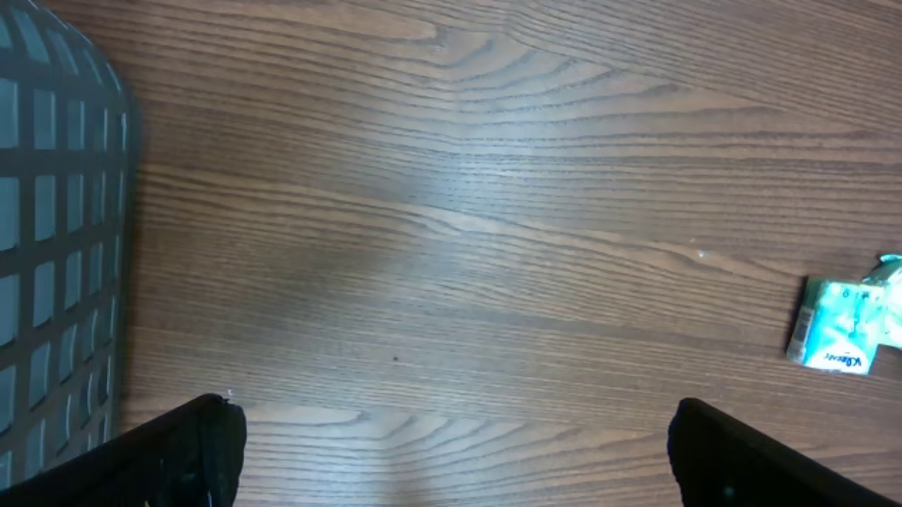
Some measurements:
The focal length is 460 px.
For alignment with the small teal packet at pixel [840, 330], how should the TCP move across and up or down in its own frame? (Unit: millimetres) Move 318 mm right and 146 mm down.
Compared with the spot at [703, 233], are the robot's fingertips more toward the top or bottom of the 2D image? The robot's fingertips are nearer the bottom of the 2D image than the spot at [703, 233].
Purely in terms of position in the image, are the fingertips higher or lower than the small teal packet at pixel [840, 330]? The fingertips are lower in the image.
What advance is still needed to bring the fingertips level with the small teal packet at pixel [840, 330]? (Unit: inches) 9.3 in or so.
